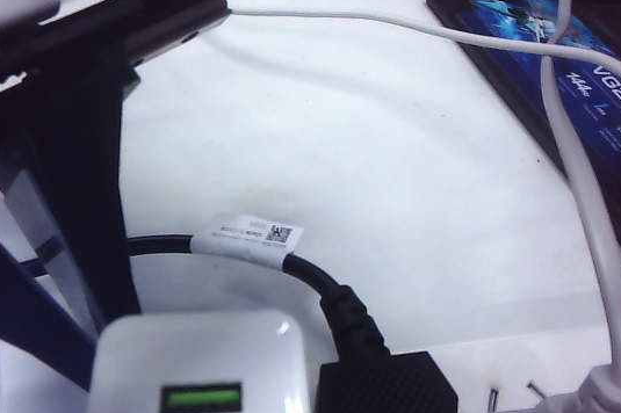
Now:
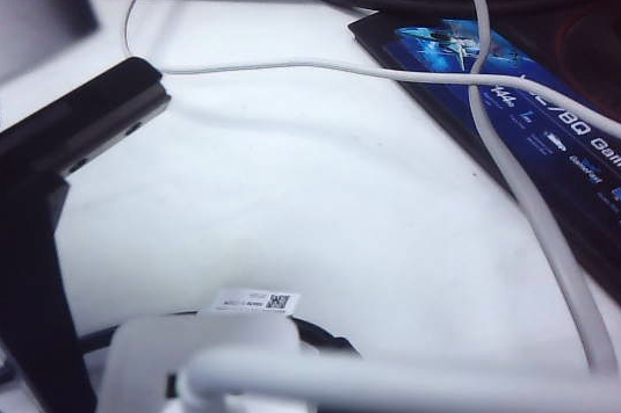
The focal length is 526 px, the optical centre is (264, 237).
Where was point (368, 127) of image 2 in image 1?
[430, 96]
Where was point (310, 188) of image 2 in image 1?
[364, 152]
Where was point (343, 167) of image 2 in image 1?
[400, 135]
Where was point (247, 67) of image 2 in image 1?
[309, 17]
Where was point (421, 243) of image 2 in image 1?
[476, 223]
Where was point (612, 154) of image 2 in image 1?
out of view
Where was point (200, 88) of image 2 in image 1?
[257, 32]
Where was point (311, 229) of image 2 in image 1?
[362, 193]
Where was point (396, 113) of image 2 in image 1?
[461, 86]
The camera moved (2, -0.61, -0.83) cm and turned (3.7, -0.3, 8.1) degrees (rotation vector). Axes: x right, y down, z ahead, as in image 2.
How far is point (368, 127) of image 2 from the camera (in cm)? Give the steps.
Match in image 1: (430, 96)
Lens distortion: small
Corrected for the turn = (430, 96) rotated by (-3.7, 0.3, -8.1) degrees = (411, 110)
Shift in x = 411 - 368 = 43 px
Pixels from centre = 411 - 264 = 147 px
Depth = (focal length * move right - pixels from centre * move ahead) / shift = (526 * 2 - 147 * (-0.83)) / 43 = (1052 - (-122.01)) / 43 = 1174.01 / 43 = 27.3 cm
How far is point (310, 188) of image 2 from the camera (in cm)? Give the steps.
Match in image 1: (364, 152)
Lens distortion: small
Corrected for the turn = (364, 152) rotated by (-3.7, 0.3, -8.1) degrees = (355, 173)
Shift in x = 355 - 310 = 45 px
Pixels from centre = 355 - 264 = 91 px
Depth = (focal length * move right - pixels from centre * move ahead) / shift = (526 * 2 - 91 * (-0.83)) / 45 = (1052 - (-75.53)) / 45 = 1127.53 / 45 = 25.1 cm
